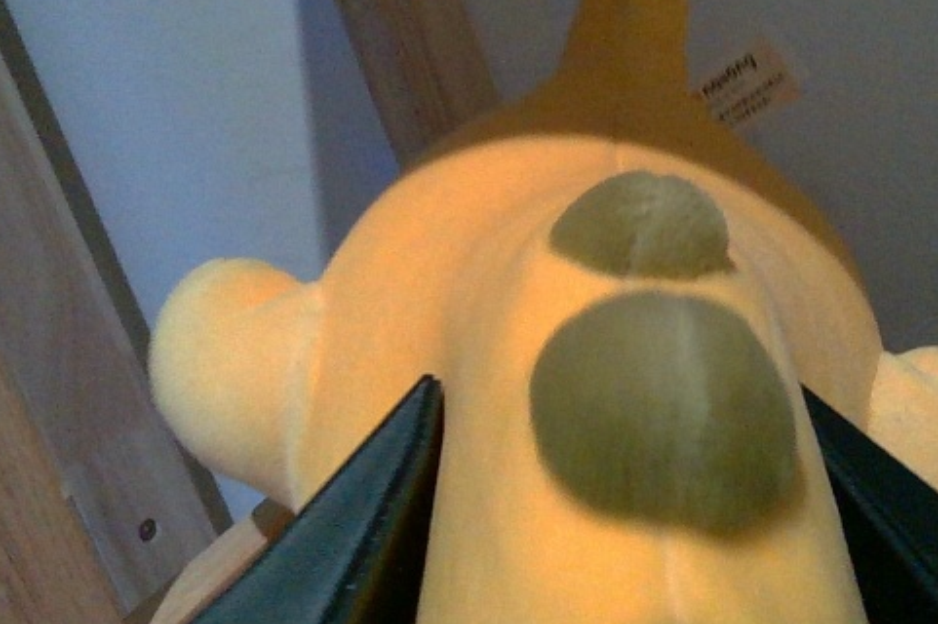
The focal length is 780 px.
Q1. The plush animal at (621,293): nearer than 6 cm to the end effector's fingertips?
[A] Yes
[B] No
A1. A

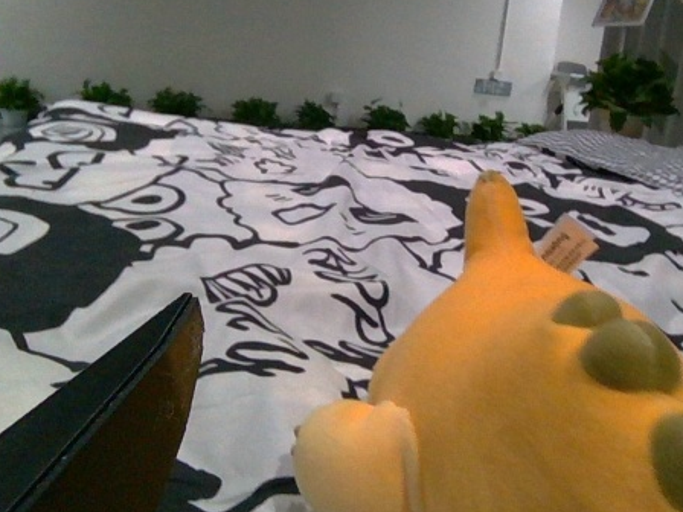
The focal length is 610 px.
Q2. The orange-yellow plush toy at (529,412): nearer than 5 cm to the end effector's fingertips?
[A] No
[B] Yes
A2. A

